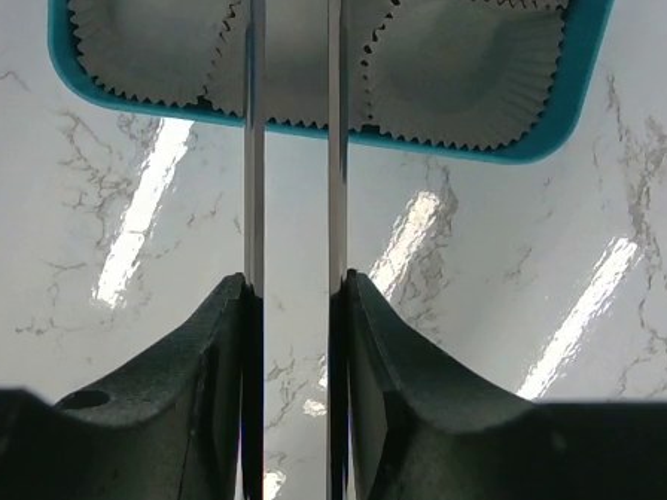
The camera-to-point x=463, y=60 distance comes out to 9.6 in.
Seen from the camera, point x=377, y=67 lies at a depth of 8.7 in.
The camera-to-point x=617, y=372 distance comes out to 12.6 in.
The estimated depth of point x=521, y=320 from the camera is 11.9 in.
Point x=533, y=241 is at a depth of 11.3 in.
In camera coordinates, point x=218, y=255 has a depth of 10.8 in.
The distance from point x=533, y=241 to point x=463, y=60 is 3.8 in.
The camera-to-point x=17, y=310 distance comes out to 10.9 in.
